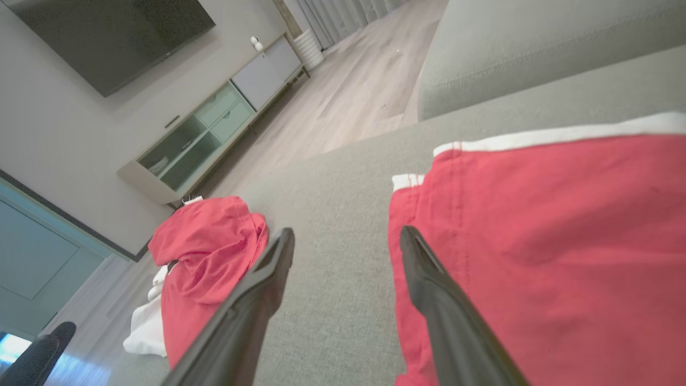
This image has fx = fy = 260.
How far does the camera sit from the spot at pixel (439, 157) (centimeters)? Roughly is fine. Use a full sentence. The distance between the lens and the spot at pixel (439, 157) is 17 centimeters.
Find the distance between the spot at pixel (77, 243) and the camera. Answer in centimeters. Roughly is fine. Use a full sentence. The spot at pixel (77, 243) appears at a camera distance of 200 centimeters.
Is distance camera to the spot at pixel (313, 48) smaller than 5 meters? yes
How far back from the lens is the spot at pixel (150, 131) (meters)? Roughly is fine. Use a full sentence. From the lens, the spot at pixel (150, 131) is about 1.95 meters away.
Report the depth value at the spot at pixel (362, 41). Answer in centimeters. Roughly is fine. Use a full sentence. The depth of the spot at pixel (362, 41) is 281 centimeters.
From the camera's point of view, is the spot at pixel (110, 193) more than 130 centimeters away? yes
